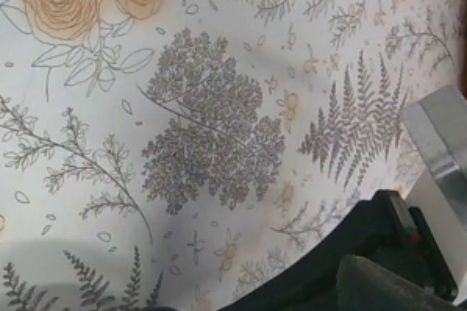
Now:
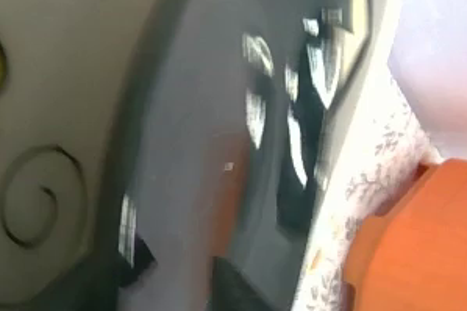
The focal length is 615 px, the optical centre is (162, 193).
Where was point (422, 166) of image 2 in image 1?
out of view
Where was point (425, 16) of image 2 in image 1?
out of view
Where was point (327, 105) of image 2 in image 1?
out of view
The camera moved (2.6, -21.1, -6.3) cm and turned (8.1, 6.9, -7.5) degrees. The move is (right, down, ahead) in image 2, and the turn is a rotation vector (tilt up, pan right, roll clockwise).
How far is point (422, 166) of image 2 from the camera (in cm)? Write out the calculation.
In image 1: out of view, so can't triangulate
Depth ~ 67.6 cm
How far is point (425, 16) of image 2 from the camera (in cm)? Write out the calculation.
In image 1: out of view, so can't triangulate
Depth ~ 45.2 cm
